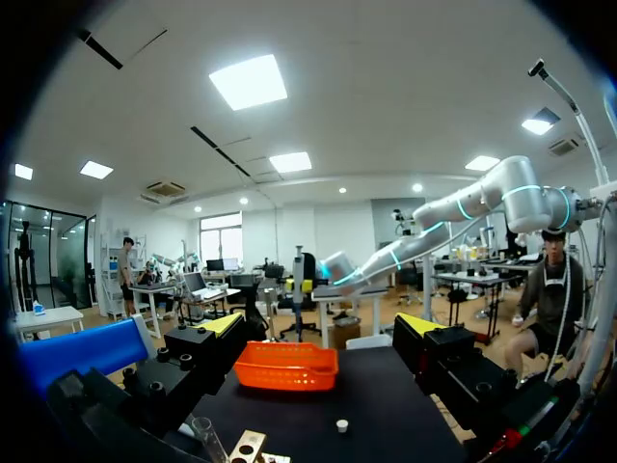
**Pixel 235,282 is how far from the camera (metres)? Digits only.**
5.02

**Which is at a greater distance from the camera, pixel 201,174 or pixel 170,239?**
pixel 170,239

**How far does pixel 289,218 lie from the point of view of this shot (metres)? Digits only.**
5.38

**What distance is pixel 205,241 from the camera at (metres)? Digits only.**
5.46

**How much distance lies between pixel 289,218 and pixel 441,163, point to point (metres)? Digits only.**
3.90

